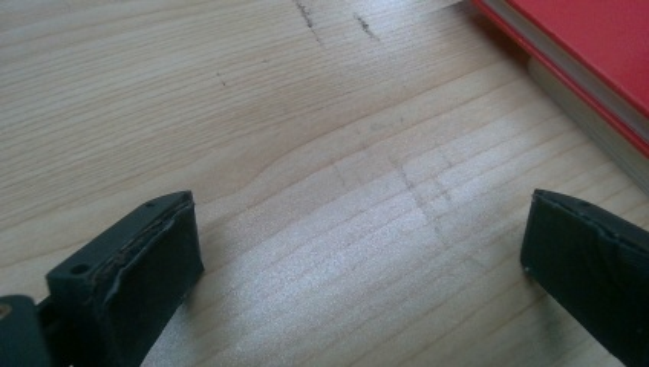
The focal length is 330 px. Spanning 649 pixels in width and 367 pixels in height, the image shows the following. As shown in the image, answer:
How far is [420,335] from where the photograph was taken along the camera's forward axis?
8.8cm

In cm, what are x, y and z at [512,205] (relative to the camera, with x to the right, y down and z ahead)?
(5.9, 0.7, 10.4)

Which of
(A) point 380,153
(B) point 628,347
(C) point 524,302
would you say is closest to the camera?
(B) point 628,347

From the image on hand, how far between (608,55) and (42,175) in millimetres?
188

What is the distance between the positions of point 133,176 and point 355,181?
7.4cm

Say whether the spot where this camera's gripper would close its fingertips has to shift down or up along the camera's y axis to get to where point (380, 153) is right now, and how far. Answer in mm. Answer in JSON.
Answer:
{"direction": "up", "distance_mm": 18}

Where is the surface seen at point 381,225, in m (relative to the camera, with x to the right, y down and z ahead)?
(0.017, 0.013, 0.102)

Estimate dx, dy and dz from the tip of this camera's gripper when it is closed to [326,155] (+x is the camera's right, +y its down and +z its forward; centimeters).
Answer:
(-0.9, -1.7, -0.1)

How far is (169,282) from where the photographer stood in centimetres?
7.2

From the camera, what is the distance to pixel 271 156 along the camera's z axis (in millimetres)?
113

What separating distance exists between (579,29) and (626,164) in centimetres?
4.7

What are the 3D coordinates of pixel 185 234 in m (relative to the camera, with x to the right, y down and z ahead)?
(-0.033, 0.012, 0.079)

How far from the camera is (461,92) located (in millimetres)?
124

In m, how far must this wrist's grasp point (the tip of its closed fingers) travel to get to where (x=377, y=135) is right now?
0.026

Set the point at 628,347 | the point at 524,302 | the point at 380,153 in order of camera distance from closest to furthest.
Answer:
the point at 628,347 < the point at 524,302 < the point at 380,153

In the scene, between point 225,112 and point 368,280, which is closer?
point 368,280

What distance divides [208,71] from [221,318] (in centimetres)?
9.2

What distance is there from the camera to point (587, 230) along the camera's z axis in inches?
2.51

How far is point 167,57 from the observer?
0.439 ft

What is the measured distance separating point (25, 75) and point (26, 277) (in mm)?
84

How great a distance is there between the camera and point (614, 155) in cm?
11.0

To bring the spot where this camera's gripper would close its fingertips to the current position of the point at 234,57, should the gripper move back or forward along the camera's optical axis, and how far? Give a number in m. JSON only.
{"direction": "forward", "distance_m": 0.020}

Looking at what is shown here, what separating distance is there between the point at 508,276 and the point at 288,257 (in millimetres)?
64

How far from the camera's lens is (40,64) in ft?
0.437

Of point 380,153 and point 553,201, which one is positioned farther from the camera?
point 380,153

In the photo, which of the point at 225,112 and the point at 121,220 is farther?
the point at 225,112

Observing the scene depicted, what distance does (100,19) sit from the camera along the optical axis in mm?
144
